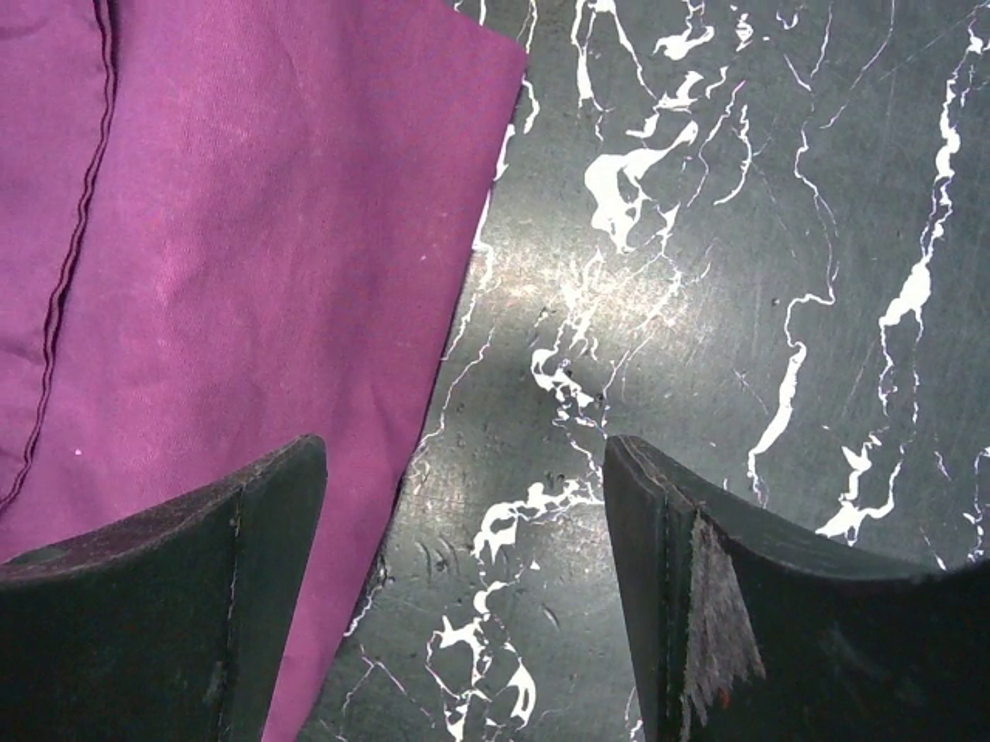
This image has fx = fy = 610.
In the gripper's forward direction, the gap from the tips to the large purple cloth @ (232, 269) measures 0.068 meters.
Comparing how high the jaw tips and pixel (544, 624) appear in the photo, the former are higher.
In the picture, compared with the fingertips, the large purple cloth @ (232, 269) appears higher.
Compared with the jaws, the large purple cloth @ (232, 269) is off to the left.
